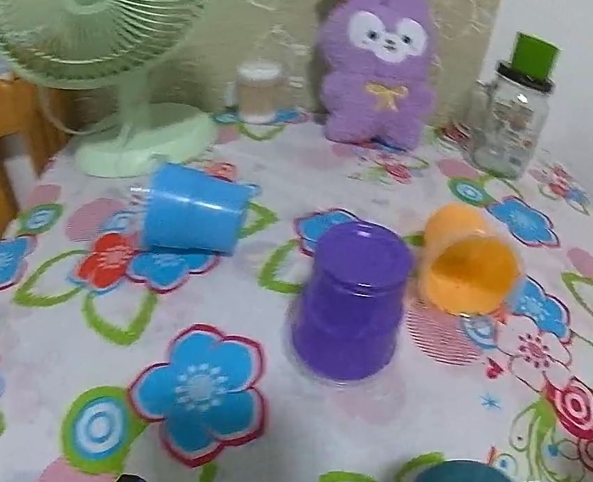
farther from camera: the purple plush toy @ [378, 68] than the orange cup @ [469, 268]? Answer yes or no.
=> Yes
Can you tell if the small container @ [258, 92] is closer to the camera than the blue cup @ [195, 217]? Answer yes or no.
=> No
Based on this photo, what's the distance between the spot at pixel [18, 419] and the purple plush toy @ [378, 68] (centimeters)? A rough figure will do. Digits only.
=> 48
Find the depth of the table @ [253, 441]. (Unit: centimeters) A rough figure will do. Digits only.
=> 22
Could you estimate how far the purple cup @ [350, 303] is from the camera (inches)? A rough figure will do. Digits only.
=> 8
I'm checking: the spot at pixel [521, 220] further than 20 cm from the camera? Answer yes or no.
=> Yes
